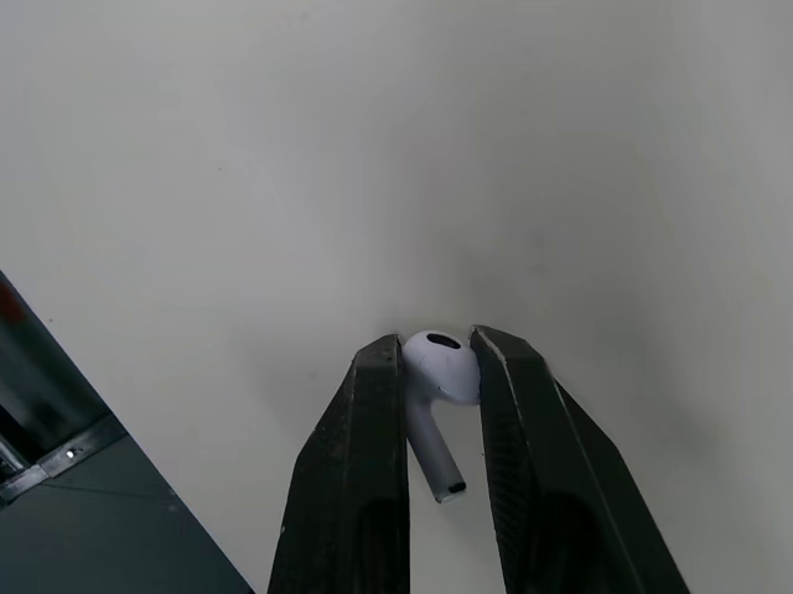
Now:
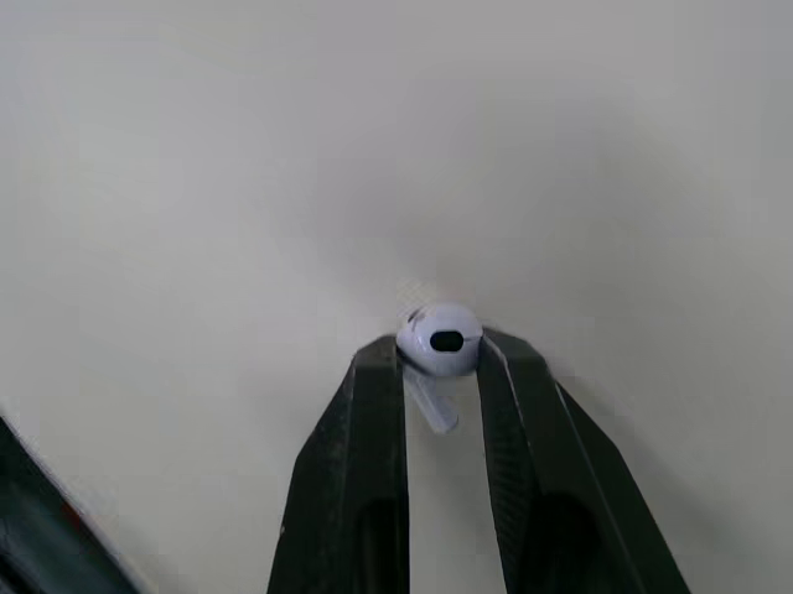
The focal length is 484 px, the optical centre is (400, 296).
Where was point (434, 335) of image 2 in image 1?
moved
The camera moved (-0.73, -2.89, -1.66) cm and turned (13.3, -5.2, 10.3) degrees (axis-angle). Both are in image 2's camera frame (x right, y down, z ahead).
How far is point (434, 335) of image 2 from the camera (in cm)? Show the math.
Match in image 1: it moved, so can't triangulate
Estimated depth: about 9.4 cm
